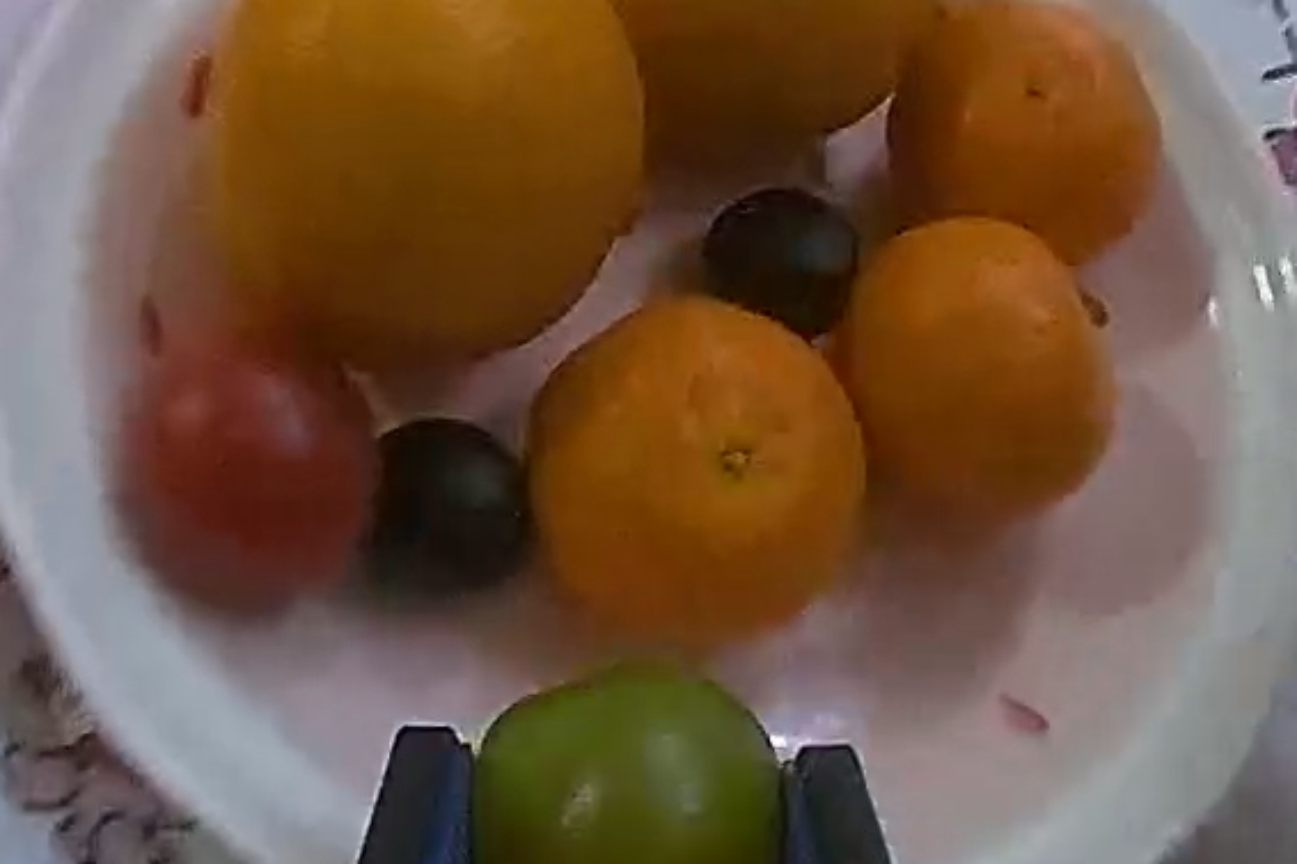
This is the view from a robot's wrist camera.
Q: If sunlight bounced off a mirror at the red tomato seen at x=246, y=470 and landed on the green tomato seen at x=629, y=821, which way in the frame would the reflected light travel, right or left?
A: right
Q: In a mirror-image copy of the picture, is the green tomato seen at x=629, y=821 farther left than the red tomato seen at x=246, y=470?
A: yes
